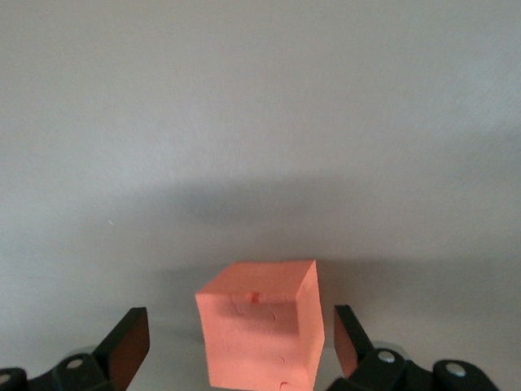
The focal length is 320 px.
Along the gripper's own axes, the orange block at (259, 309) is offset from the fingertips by 1 centimetre right, 0 centimetres up and 0 centimetres forward.
